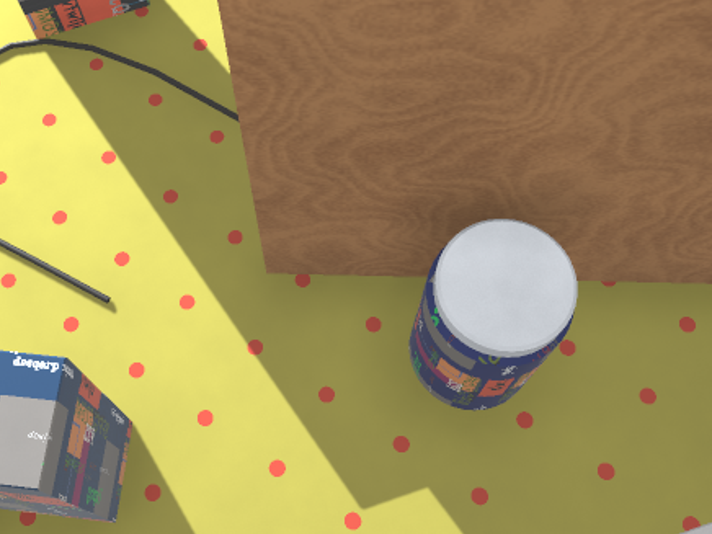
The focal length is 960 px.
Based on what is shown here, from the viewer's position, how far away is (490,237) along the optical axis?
0.486m

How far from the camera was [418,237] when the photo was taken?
55.6cm

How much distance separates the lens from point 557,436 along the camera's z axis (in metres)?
0.591

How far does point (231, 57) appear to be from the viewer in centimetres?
37.3

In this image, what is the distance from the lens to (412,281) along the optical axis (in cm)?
62.1

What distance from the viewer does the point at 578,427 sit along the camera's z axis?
1.947 feet

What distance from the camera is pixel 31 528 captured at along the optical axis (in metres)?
0.562
